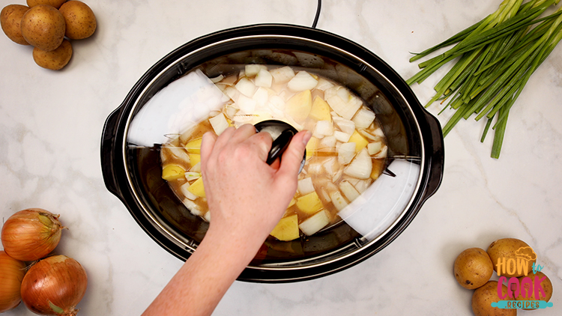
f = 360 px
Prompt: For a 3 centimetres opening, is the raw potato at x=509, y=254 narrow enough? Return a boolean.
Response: false

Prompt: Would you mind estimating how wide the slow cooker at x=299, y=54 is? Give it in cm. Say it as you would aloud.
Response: forty-one centimetres

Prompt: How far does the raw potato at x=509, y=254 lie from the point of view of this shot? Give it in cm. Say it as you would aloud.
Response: fifty-two centimetres

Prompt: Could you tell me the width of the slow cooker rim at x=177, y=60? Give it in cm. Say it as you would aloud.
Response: thirty-five centimetres

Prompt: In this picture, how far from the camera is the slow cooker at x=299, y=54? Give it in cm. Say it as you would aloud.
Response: forty-six centimetres

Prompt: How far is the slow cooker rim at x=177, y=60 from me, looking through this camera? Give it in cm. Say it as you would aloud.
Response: forty-two centimetres

